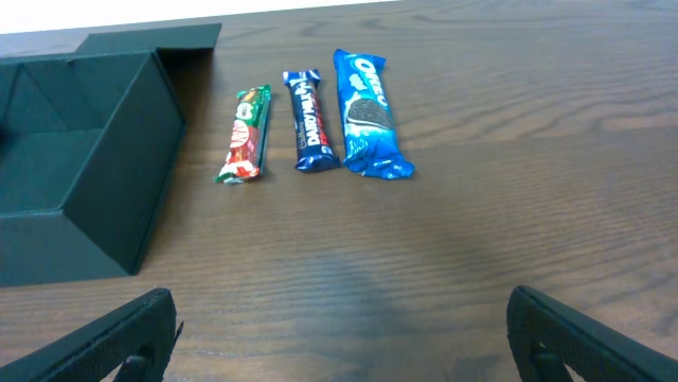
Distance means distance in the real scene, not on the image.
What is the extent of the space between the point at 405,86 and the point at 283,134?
0.15 m

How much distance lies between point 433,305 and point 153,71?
0.30 meters

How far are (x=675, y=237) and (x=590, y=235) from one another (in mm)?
57

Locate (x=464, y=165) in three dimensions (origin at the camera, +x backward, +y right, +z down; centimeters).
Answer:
(-30.3, 11.4, -2.1)

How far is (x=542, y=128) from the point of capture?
0.33 m

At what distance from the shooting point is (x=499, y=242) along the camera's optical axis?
0.821 feet

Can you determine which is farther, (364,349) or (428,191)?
(428,191)

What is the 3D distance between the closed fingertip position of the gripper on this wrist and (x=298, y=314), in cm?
13.8

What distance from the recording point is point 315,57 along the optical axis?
17.27 inches

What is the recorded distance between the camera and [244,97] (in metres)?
0.35

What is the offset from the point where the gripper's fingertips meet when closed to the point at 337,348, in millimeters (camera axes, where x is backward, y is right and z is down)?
(-113, 1, 62)

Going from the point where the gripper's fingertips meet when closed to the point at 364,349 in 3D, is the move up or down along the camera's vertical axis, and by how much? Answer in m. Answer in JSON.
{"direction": "down", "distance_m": 0.062}

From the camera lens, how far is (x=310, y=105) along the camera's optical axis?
12.96 inches

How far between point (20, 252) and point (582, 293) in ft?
1.17

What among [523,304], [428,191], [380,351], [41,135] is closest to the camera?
[523,304]

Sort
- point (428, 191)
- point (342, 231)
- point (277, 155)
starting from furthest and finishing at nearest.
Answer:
1. point (277, 155)
2. point (428, 191)
3. point (342, 231)

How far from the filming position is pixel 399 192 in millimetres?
286

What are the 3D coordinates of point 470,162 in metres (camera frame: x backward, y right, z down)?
(-0.305, 0.120, -0.023)

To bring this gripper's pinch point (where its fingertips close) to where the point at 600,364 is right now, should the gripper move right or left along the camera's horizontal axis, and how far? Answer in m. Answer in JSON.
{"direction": "right", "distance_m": 0.048}

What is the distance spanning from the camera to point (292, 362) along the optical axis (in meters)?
0.20

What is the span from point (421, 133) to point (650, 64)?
0.30 m

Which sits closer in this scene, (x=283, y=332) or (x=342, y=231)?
(x=283, y=332)

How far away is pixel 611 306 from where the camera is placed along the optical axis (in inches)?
8.49

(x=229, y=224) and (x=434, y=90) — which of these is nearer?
(x=229, y=224)

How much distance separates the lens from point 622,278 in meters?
0.23

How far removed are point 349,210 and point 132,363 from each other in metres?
0.20

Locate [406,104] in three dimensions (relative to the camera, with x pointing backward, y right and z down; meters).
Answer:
(-0.365, 0.075, -0.090)
